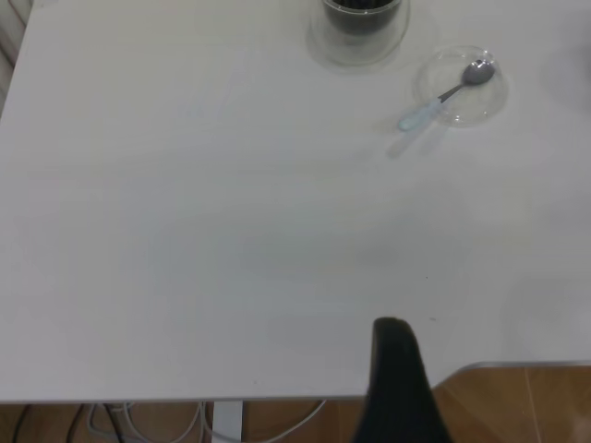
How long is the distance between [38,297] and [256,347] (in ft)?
0.660

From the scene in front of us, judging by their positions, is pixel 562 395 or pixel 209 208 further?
pixel 562 395

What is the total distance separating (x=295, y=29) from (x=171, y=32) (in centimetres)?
13.5

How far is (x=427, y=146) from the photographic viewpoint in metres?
0.547

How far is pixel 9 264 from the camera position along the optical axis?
0.521 meters

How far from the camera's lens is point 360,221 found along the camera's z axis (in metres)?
0.519

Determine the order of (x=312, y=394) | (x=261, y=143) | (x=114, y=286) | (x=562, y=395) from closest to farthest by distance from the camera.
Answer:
(x=312, y=394), (x=114, y=286), (x=261, y=143), (x=562, y=395)

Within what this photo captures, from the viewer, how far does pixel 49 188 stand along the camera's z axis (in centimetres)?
55.0

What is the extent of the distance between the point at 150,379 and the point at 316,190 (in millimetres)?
222

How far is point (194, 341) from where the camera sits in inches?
18.97

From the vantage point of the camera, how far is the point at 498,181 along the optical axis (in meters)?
0.528

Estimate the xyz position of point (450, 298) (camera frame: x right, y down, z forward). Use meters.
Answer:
(0.127, 0.061, 0.485)

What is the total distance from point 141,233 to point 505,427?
913 mm

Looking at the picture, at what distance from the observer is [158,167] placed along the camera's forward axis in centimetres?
55.4

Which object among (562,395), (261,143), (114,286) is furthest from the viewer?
(562,395)

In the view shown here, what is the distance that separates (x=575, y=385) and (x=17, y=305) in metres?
1.072

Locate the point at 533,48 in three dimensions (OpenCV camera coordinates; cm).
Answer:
(23.8, -18.5, 58.7)

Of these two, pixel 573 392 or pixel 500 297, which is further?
pixel 573 392

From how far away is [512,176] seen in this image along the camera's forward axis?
0.529 metres

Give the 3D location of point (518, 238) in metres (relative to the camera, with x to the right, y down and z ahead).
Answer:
(0.192, 0.009, 0.504)

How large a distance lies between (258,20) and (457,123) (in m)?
0.244

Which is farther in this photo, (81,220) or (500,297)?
(81,220)

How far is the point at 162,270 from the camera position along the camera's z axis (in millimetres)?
510
